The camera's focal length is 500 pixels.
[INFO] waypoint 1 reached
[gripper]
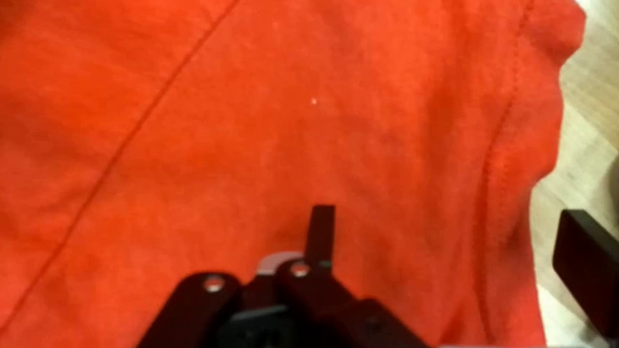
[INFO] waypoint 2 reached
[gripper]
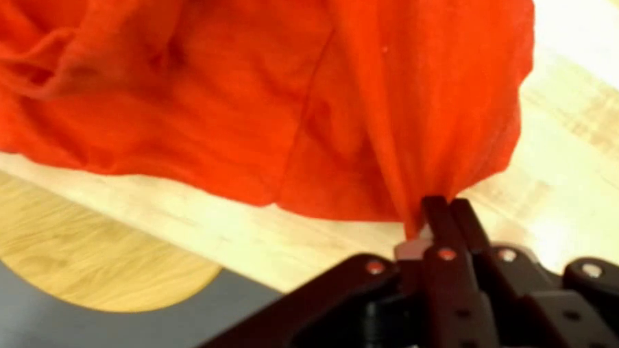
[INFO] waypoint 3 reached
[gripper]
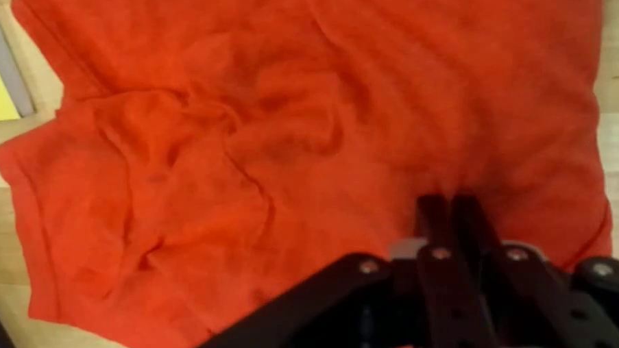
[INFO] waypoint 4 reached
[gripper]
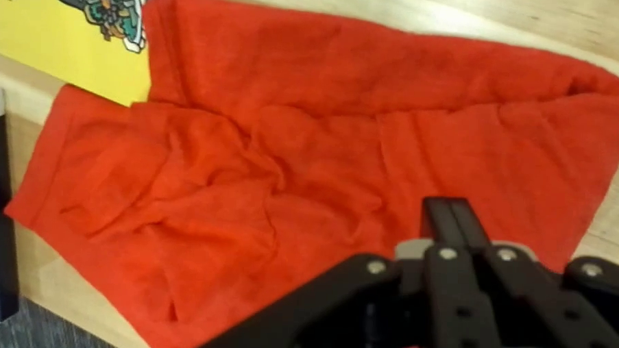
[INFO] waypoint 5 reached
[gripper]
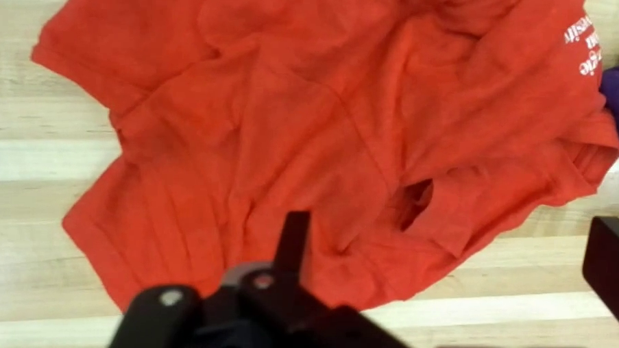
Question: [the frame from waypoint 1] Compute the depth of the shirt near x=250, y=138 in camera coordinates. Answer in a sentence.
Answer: I'd estimate 6.6 in.

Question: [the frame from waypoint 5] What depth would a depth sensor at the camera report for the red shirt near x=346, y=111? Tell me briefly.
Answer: About 11.0 in from the camera.

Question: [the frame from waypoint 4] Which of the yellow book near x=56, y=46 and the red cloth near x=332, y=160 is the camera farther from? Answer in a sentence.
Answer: I think the yellow book.

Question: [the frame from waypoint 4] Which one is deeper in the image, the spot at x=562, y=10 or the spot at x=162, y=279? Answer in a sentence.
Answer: I'd go with the spot at x=162, y=279.

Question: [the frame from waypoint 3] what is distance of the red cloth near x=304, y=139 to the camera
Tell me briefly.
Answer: 8.2 in, roughly.

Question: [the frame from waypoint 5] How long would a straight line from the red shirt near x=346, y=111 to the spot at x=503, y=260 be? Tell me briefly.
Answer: Around 7.2 in.

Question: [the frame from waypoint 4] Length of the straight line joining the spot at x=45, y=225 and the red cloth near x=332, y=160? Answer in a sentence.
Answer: It's about 9.8 in.

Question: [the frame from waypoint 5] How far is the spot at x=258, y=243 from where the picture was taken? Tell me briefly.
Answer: About 12.9 in.

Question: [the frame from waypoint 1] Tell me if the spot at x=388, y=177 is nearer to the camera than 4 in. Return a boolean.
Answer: false

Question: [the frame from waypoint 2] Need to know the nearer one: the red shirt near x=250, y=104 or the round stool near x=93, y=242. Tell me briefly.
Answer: Closer: the red shirt

